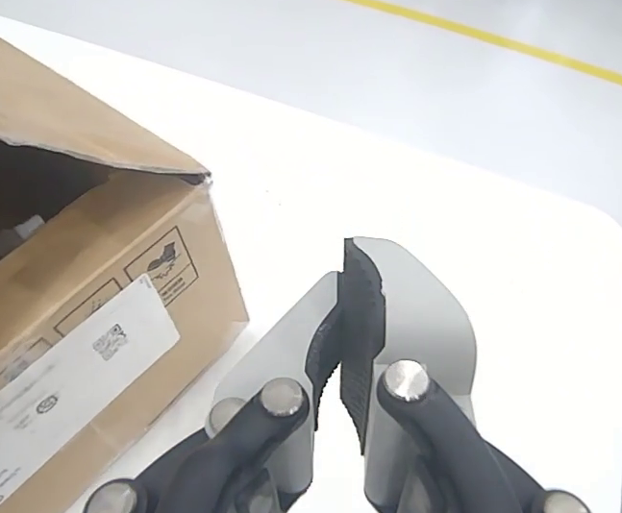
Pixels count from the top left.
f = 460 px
Where along the depth axis is the spot at <526, 463>, counting from the camera, in mm? Answer: ~326 mm.
Compared with the spot at <3, 277>, is the spot at <177, 373> closer to the camera? Reply YES or NO. Answer: NO.
Work out which of the spot at <36, 342> and the spot at <156, 391> is closer to the camera. Answer: The spot at <36, 342>.
Give the depth of the spot at <226, 75> relative to the camera. In mm, please. Answer: ~1734 mm.
How long would a straight line from the spot at <36, 342> to the spot at <3, 277> be, in mm? Answer: ~36 mm.
What's the range from the camera to the spot at <388, 51>, in mm? Answer: ~1896 mm.
What is the true 3D distance from the spot at <526, 463> to the spot at <156, 391>, in mm? Answer: ~272 mm.
